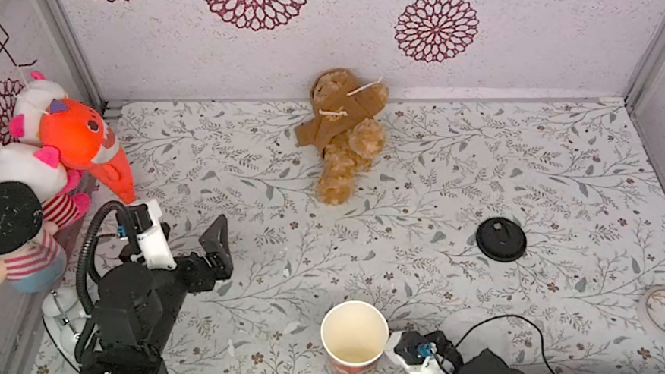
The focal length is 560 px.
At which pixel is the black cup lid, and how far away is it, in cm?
(500, 239), 100.7 cm
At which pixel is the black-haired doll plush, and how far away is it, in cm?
(8, 222), 78.4 cm
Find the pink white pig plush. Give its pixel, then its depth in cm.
(23, 159), 85.8 cm
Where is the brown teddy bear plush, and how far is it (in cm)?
(344, 121), 109.1 cm
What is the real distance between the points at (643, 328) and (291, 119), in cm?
75.6
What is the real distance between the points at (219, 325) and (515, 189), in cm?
60.4
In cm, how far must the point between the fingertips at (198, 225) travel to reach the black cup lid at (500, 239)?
53.0
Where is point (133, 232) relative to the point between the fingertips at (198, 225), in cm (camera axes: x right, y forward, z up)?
-3.9, -14.8, 1.0
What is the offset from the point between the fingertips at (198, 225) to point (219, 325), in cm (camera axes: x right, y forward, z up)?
0.5, 11.1, -17.6
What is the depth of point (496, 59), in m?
1.208
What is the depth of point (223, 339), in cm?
90.2
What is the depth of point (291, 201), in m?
1.077
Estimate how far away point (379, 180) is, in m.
1.110
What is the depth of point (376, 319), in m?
0.753
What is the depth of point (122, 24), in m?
1.117
